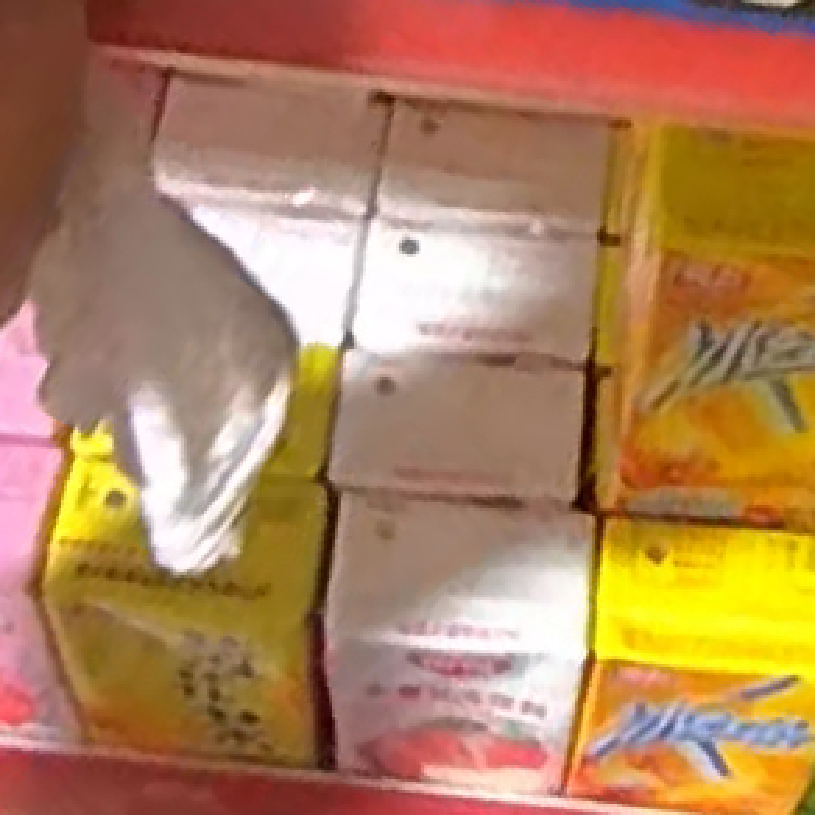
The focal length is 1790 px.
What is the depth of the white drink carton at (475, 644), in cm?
47.3
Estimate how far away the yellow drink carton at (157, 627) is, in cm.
47.5
